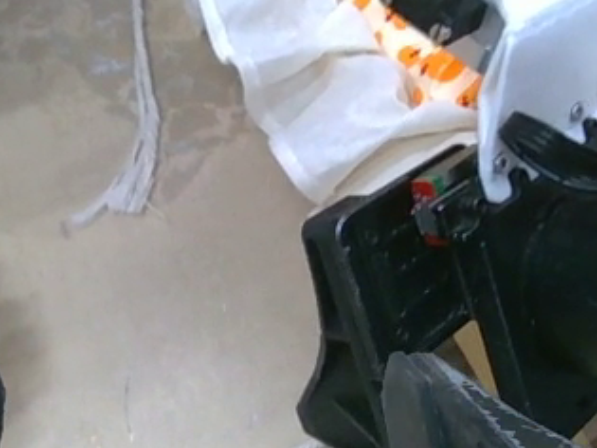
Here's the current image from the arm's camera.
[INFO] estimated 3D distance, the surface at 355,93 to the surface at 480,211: 12.5 cm
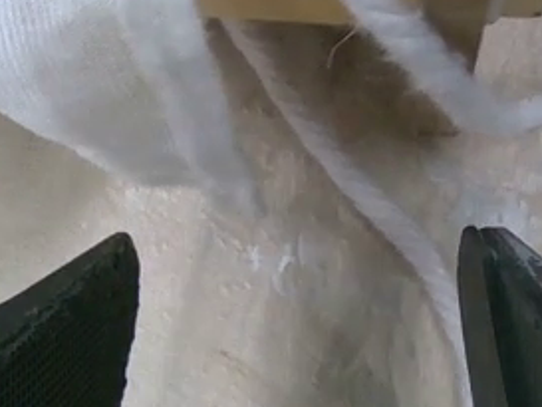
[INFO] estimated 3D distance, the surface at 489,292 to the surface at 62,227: 11.4 cm
